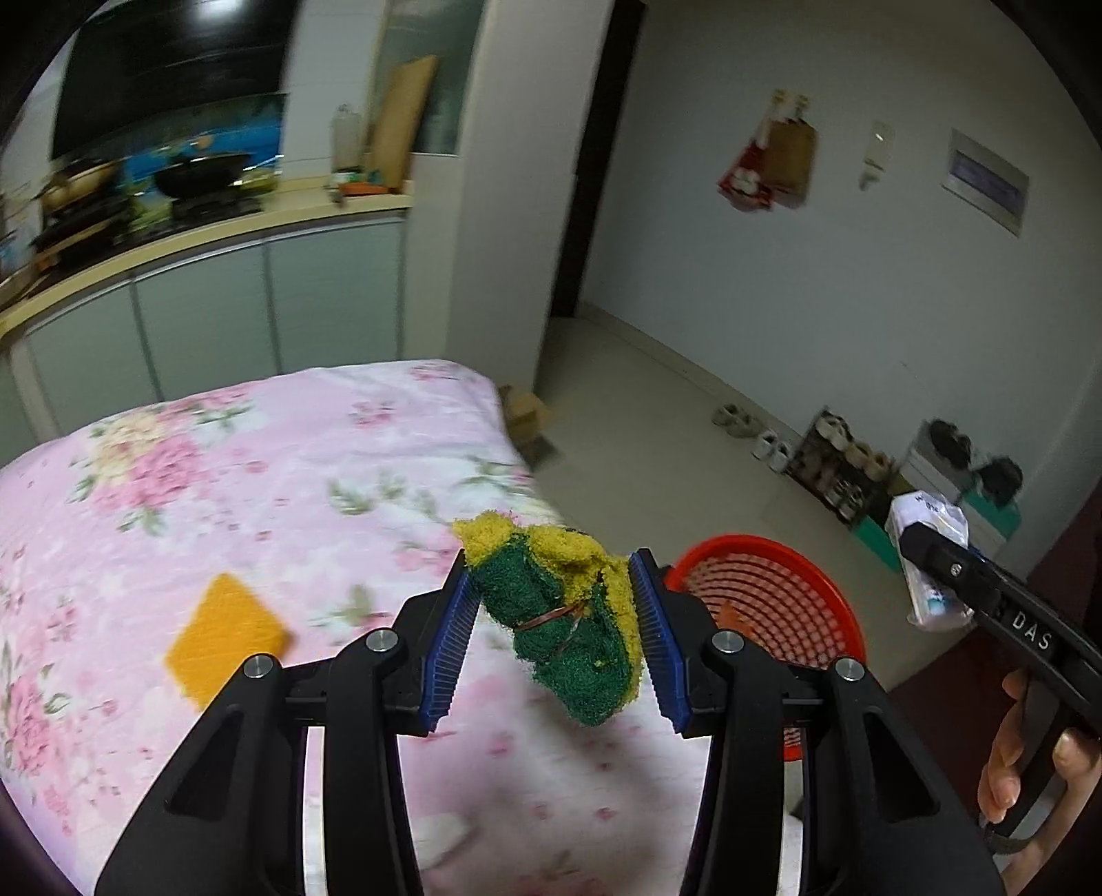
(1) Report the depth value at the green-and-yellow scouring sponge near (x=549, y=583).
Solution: Roughly 11 centimeters
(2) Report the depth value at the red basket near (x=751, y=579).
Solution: Roughly 37 centimeters
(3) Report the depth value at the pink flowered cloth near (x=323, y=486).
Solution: Roughly 29 centimeters
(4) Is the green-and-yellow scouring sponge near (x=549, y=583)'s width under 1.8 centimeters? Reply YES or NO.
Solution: NO
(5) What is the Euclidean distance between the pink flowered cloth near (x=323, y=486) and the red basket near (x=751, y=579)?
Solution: Roughly 39 centimeters
